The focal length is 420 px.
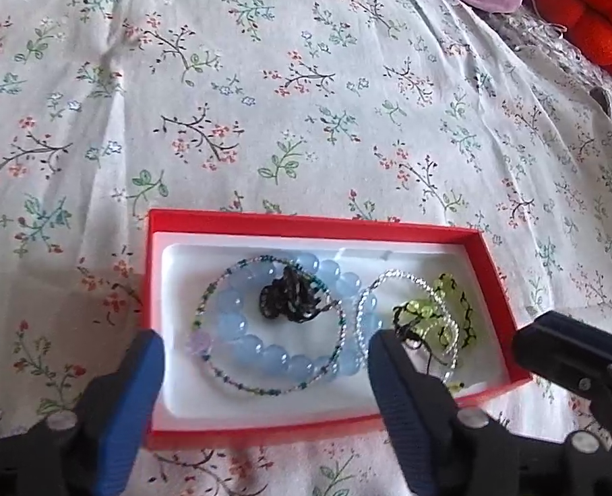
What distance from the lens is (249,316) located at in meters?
0.168

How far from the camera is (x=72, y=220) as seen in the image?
195mm

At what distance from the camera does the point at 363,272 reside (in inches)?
7.83

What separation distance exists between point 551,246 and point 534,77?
286mm

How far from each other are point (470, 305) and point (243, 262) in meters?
0.124

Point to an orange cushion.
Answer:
(598, 7)

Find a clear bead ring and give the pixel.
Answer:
[379, 293]

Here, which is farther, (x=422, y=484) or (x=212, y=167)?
(x=212, y=167)

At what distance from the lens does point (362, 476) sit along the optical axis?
7.20 inches

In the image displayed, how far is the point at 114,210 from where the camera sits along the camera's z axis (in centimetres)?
20.8

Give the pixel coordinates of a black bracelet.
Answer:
[290,296]

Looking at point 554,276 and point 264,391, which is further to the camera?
point 554,276

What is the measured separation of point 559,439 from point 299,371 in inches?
8.55

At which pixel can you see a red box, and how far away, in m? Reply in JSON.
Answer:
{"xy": [321, 223], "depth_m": 0.189}

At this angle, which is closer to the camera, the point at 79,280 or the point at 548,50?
the point at 79,280

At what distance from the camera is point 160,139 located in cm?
23.9

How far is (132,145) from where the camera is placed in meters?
0.230

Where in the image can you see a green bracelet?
(457, 305)

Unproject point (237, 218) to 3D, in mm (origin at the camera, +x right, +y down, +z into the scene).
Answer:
(-29, -13, 175)

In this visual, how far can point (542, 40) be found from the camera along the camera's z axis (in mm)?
554

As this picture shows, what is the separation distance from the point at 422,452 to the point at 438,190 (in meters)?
0.258

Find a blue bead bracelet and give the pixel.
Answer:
(261,349)

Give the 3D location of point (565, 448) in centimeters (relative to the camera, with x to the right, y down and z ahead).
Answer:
(5.6, 4.2, 6.8)
